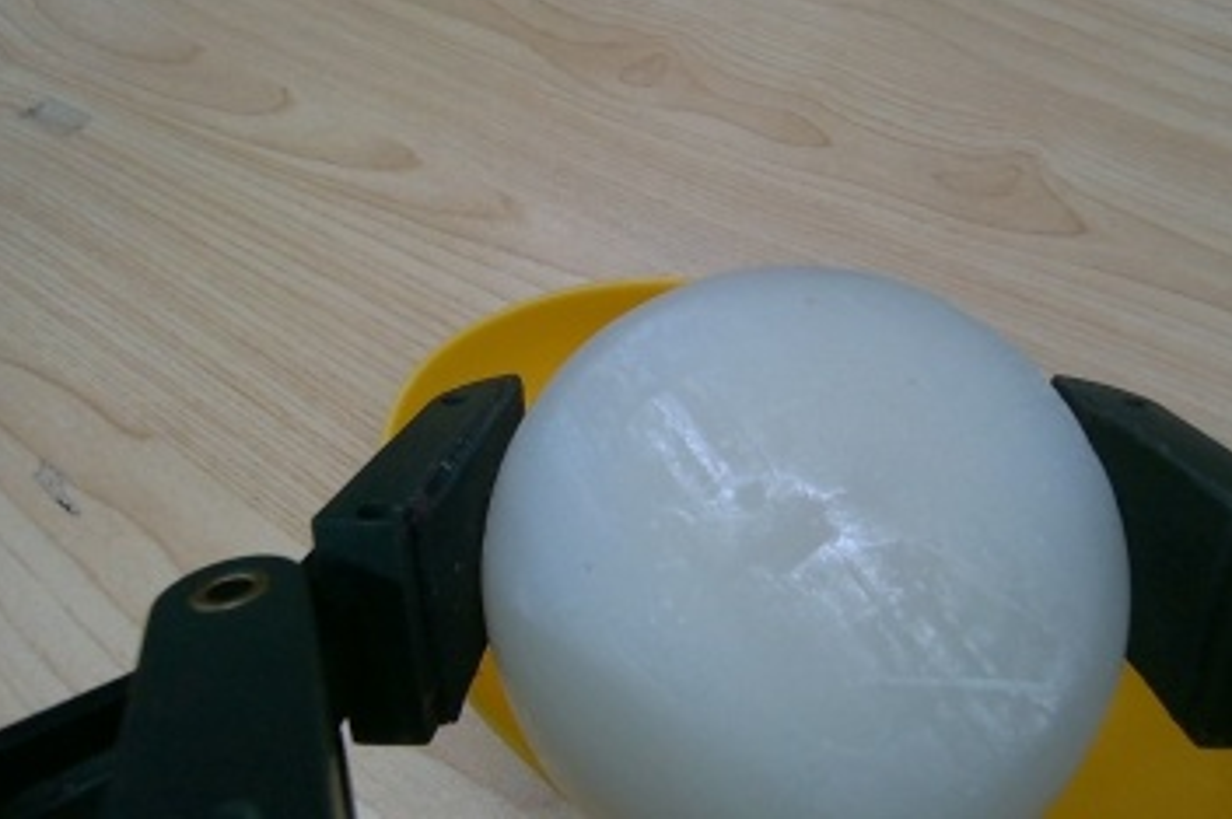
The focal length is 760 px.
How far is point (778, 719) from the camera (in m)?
0.061
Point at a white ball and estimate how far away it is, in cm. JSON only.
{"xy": [806, 565], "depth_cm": 6.6}
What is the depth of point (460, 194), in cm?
20.2
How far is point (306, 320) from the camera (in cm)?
18.8
